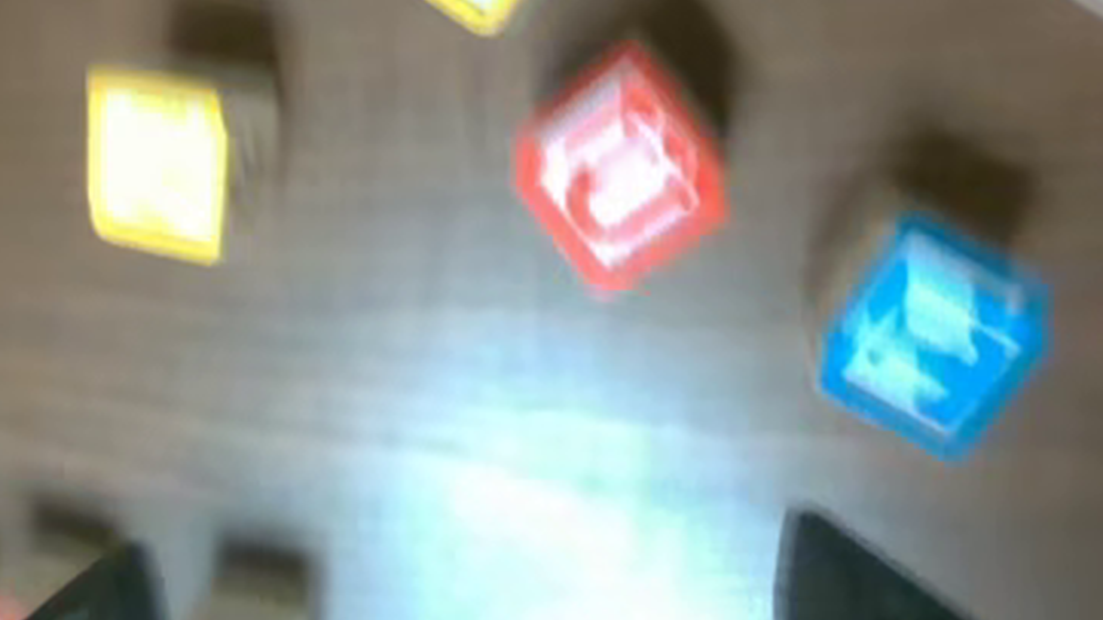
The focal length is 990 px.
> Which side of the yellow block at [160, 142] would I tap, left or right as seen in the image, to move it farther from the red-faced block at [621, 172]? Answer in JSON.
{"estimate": "right"}
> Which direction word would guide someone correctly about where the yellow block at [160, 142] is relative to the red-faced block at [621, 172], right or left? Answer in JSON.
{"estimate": "left"}
